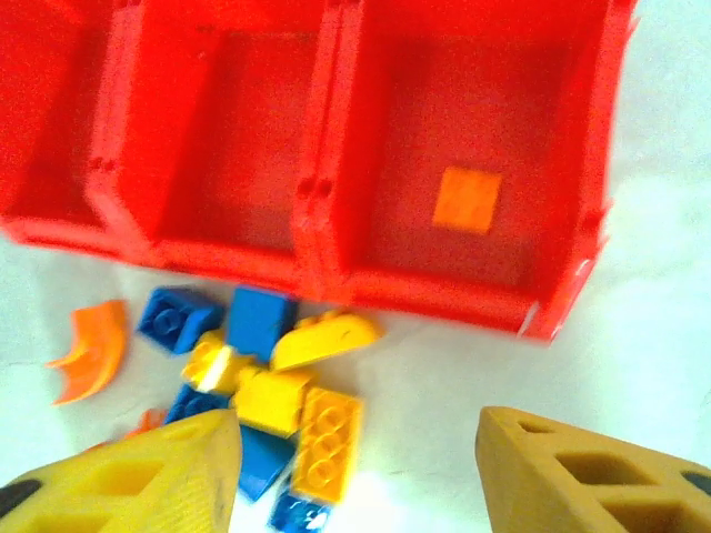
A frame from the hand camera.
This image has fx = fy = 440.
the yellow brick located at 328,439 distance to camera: 25.7 cm
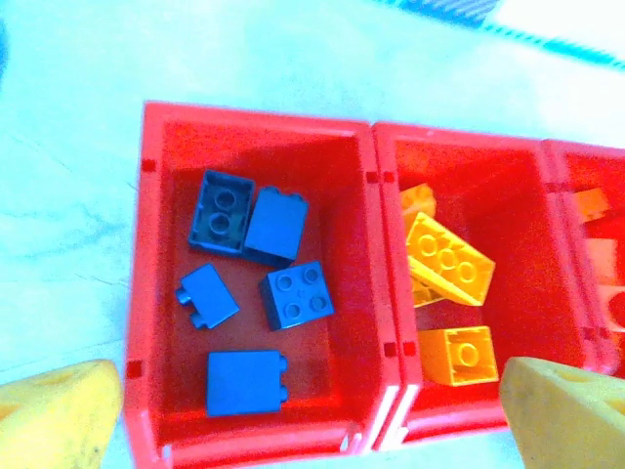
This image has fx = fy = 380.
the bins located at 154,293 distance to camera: 16.4 cm
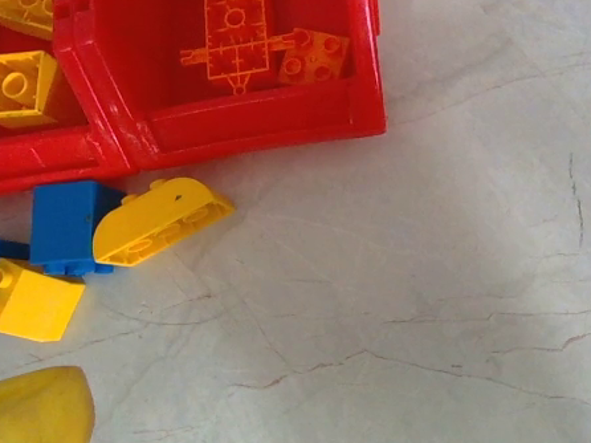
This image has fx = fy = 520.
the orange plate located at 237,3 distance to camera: 26.4 cm
